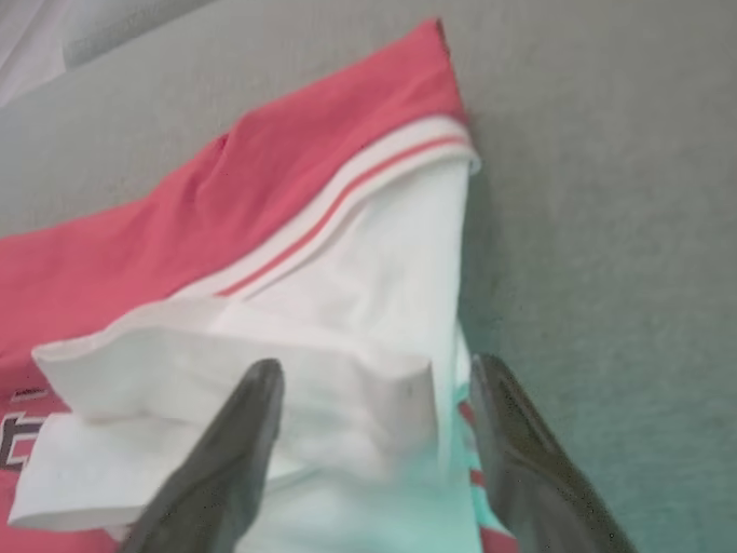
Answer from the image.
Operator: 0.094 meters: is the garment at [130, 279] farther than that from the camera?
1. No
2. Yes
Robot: 2. Yes
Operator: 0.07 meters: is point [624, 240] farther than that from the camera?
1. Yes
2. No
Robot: 1. Yes
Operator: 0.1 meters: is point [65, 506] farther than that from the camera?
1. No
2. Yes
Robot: 2. Yes
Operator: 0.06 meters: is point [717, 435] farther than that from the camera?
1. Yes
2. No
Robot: 1. Yes
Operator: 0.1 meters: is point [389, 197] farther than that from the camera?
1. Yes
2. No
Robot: 1. Yes
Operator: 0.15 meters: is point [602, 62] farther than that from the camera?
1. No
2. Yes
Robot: 2. Yes
